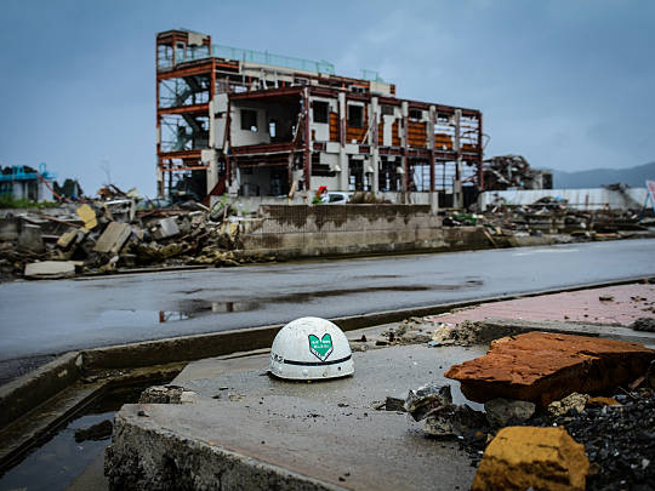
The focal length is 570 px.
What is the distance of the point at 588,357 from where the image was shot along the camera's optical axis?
3213mm

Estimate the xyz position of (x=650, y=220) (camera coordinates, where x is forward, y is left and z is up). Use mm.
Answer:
(41994, -23875, 1883)

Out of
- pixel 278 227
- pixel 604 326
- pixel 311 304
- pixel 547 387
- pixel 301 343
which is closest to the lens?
pixel 547 387

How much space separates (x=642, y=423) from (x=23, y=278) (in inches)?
563

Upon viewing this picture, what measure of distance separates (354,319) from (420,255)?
13.1m

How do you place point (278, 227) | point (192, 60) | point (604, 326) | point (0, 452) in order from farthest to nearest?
1. point (192, 60)
2. point (278, 227)
3. point (604, 326)
4. point (0, 452)

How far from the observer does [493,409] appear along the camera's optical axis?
3.00 m

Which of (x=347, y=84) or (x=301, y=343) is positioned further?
(x=347, y=84)

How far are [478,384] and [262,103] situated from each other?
150 ft

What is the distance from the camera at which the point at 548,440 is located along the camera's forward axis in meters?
2.23

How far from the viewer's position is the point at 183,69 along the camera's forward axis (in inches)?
2049

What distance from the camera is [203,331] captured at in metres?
6.58

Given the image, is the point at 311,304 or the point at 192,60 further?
the point at 192,60

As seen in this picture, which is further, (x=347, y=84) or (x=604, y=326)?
(x=347, y=84)

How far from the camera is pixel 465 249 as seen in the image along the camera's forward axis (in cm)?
2252

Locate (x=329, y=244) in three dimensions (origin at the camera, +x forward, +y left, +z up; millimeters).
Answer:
(18437, -58, 40)

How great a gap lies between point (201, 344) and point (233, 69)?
49.2 meters

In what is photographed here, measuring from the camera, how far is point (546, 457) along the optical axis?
2.15 metres

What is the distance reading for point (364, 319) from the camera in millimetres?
7154

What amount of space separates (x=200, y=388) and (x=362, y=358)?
1.54 meters

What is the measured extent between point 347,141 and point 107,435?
43.2 m

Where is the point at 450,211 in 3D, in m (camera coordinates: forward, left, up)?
(39.81, -8.61, 2.38)

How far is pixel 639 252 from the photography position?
18255mm
